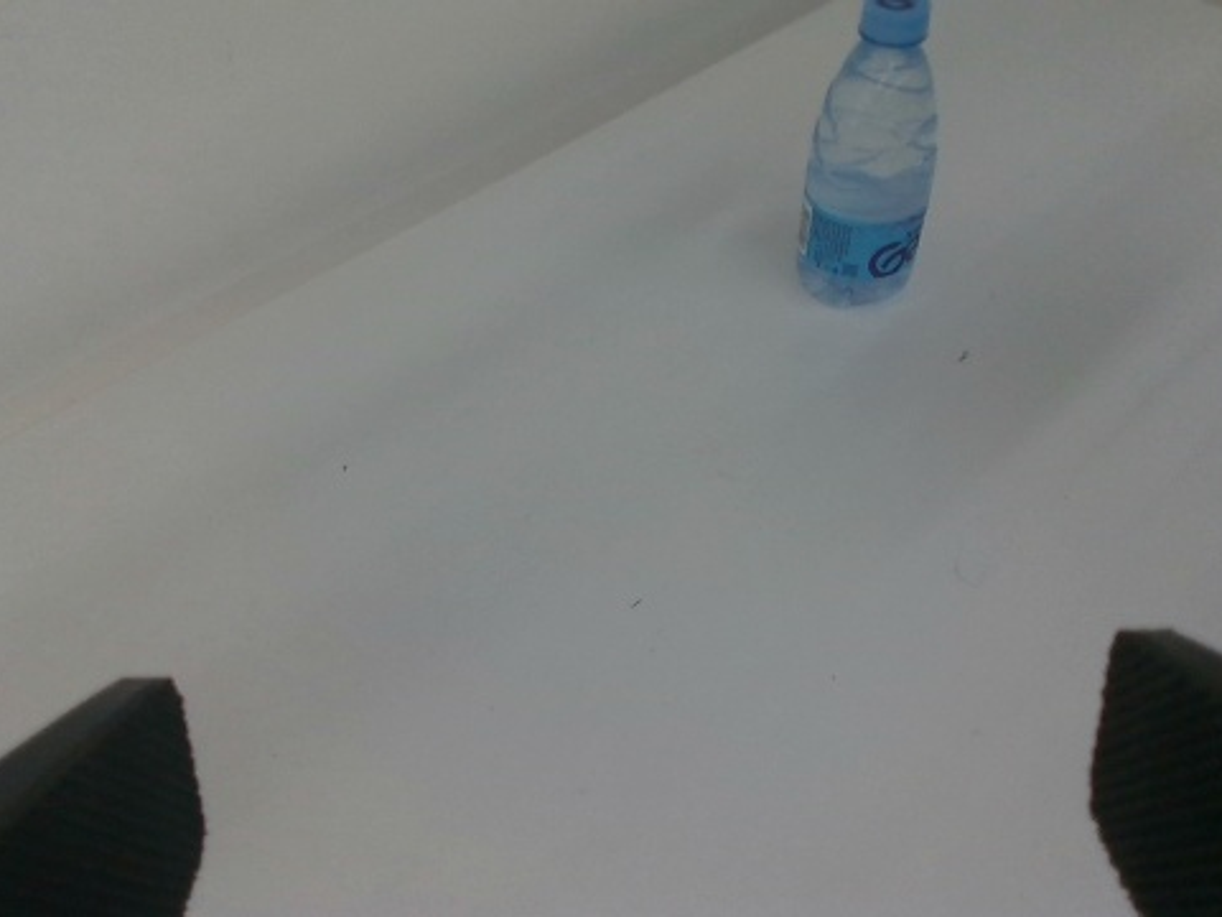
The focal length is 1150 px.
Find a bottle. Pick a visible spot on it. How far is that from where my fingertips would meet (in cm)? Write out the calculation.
Where the fingertips would meet: pixel (634, 760), depth ≈ 11.9 cm
Bottle: pixel (869, 174), depth ≈ 58.1 cm
Forward = object depth - fingertip depth = 58.1 - 11.9 = 46.2 cm
Right of the fingertips ≈ 13.4 cm
Down from the fingertips ≈ -17.5 cm
Straight-line distance = sqrt(forward^2 + right^2 + down^2) = sqrt(46.2^2 + 13.4^2 + (-17.5)^2) = 51.2 cm
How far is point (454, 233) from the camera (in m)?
0.713
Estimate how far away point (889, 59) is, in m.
0.555
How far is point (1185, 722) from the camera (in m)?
0.102
